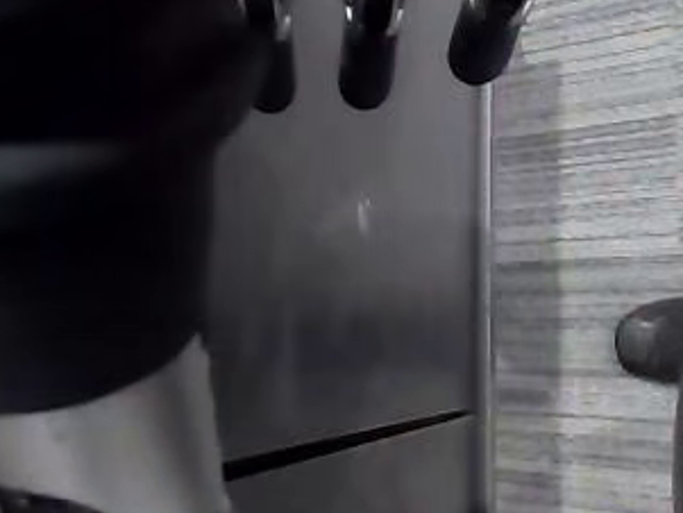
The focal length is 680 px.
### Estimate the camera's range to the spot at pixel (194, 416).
6.7 cm

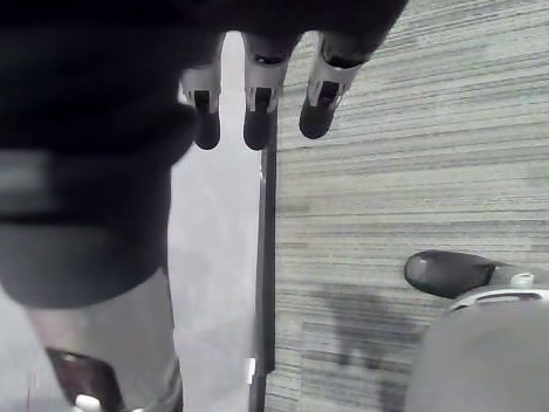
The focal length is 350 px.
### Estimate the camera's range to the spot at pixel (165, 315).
7.7 cm

